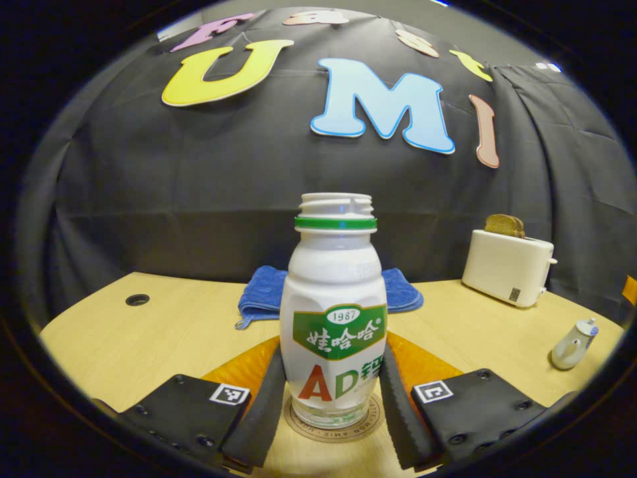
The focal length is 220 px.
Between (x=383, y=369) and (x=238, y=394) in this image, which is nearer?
(x=238, y=394)

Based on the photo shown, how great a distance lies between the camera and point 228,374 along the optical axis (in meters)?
0.077

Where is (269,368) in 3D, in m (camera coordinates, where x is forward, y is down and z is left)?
(0.090, 0.076, 0.026)

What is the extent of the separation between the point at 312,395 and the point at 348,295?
0.245ft

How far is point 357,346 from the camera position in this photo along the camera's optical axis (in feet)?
0.274

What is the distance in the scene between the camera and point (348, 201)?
8.5cm

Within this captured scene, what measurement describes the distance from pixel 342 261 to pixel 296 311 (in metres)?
0.031

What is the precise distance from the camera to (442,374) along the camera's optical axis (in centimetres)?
6.9

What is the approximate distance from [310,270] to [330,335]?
3.2cm

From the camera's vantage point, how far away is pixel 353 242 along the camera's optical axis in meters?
0.089

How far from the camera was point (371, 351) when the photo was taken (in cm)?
8.9

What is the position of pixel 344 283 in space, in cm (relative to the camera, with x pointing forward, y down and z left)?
(8.5, 2.1, -1.1)

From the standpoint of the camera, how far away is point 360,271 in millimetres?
87

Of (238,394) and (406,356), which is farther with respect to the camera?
(406,356)

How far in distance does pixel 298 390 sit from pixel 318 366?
1.35 inches

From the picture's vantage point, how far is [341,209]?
8.6cm

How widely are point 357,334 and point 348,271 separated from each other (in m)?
0.032

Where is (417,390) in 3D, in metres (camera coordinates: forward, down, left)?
(0.058, 0.070, -0.039)

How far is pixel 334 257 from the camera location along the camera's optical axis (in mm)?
87

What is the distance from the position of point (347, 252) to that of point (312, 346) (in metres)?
0.049
